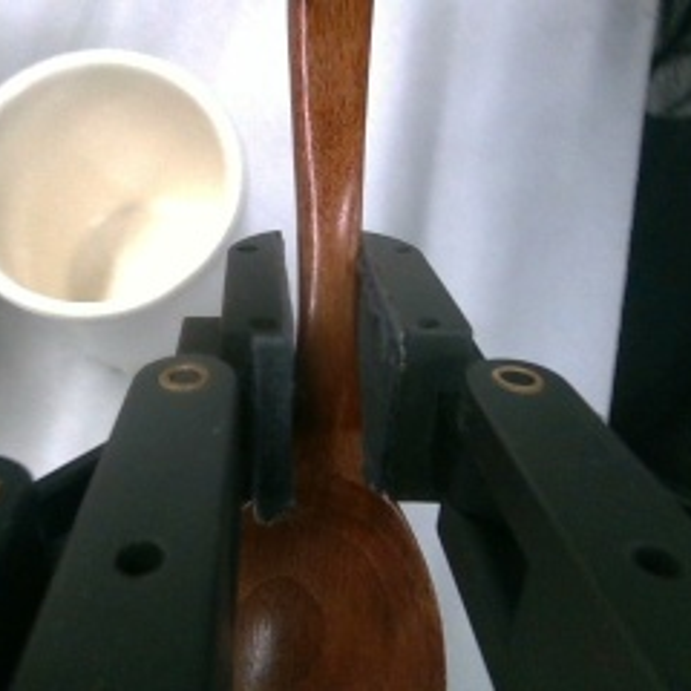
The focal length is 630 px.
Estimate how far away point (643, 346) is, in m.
0.286
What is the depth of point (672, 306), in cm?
28.7
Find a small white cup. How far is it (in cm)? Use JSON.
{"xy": [96, 168], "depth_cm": 17.5}
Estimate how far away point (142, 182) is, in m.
0.190
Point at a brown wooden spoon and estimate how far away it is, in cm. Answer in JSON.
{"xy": [338, 629], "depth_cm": 9.8}
